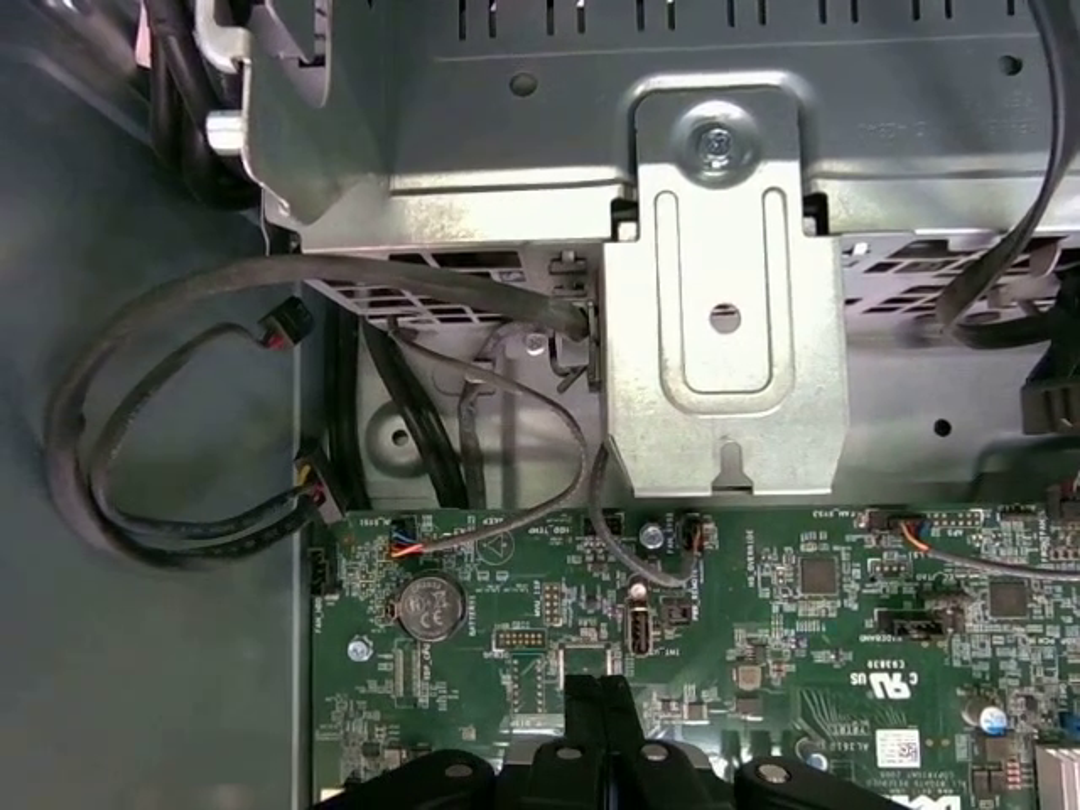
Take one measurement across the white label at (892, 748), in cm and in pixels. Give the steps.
Actual span ≈ 1.3 cm
Edge pixels: (876, 748), (920, 748)
Span in pixels = 920 - 876 = 44 px
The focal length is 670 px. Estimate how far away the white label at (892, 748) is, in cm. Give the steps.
Depth = focal length * actual span / span in pixels = 670 * 1.3 / 44 = 19.8 cm
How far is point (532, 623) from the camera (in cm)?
21.3
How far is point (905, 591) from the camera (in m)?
0.208
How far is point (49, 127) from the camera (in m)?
0.114
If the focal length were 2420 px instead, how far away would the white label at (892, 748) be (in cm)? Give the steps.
Depth = focal length * actual span / span in pixels = 2420 * 1.3 / 44 = 71.5 cm
